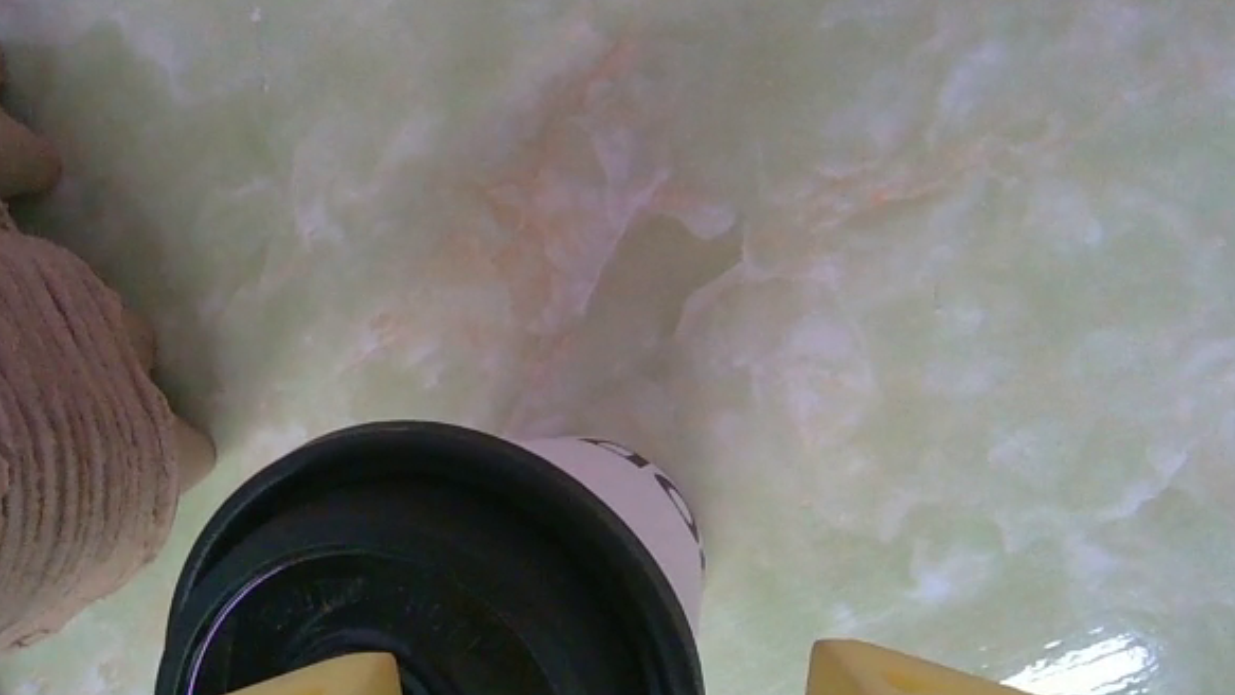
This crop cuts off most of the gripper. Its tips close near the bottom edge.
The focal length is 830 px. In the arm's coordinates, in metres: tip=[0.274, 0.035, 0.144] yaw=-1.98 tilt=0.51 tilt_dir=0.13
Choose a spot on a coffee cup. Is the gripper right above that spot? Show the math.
Coffee cup: pixel (435, 638)
Spot straight below the gripper: (642, 634)
Offset right in the image ≈ -0.025 m
Offset up in the image ≈ 0.001 m
Image right, in the arm's axes = (cos(yaw), sin(yaw)) = (cos(-1.98), sin(-1.98)) = (-0.398, -0.917)
Image up, in the arm's axes = (-sin(yaw), cos(yaw)) = (0.917, -0.398)
Move = offset right × image right + offset up × image up = -0.025 × (-0.398, -0.917) + 0.001 × (0.917, -0.398) = (0.011, 0.023) m
Goal = tip + move = (0.274, 0.035) + (0.011, 0.023) = (0.285, 0.058) m
Distance to move = √(0.011² + 0.023²) = 0.025 m
Lined up (within 0.02 m)? 0.025 ≥ 0.02, so no
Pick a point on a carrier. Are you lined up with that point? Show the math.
Carrier: pixel (11, 429)
Spot straight below the gripper: (642, 634)
Offset right in the image ≈ -0.139 m
Offset up in the image ≈ 0.026 m
Image right, in the arm's axes = (cos(yaw), sin(yaw)) = (cos(-1.98), sin(-1.98)) = (-0.398, -0.917)
Image up, in the arm's axes = (-sin(yaw), cos(yaw)) = (0.917, -0.398)
Move = offset right × image right + offset up × image up = -0.139 × (-0.398, -0.917) + 0.026 × (0.917, -0.398) = (0.079, 0.117) m
Goal = tip + move = (0.274, 0.035) + (0.079, 0.117) = (0.353, 0.152) m
Distance to move = √(0.079² + 0.117²) = 0.141 m
Lined up (within 0.02 m)? 0.141 ≥ 0.02, so no
